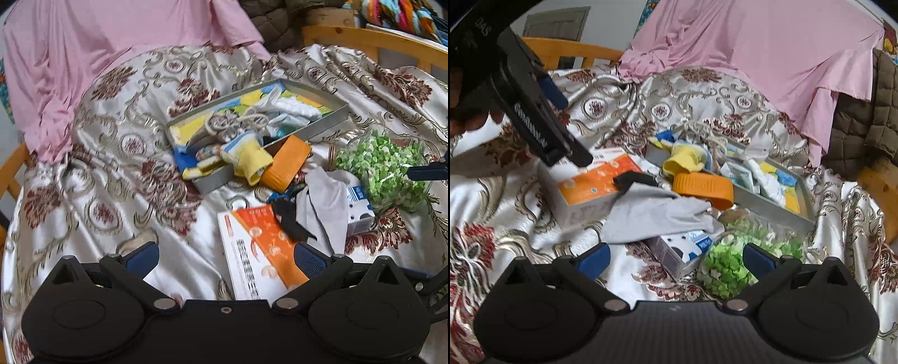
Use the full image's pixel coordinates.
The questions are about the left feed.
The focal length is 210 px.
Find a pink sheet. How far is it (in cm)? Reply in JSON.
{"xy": [84, 47], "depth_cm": 59.2}
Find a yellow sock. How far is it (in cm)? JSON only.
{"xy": [248, 161], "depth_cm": 27.2}
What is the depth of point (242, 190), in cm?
31.6
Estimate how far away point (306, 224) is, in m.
0.223
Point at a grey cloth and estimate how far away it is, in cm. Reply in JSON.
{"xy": [325, 196], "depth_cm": 23.7}
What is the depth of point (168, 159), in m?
0.390
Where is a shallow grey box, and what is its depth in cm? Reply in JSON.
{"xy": [316, 129], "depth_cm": 34.5}
